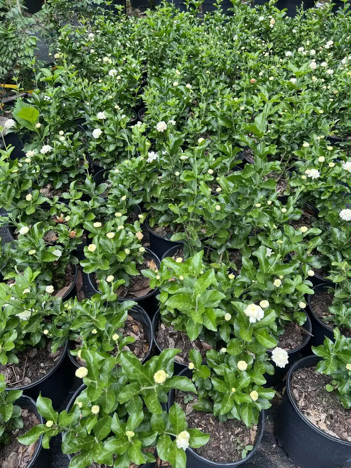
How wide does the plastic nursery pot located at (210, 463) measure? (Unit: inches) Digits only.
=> 9.5
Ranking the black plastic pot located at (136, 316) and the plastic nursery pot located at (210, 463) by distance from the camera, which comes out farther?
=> black plastic pot
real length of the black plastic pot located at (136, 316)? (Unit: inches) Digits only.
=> 11.0
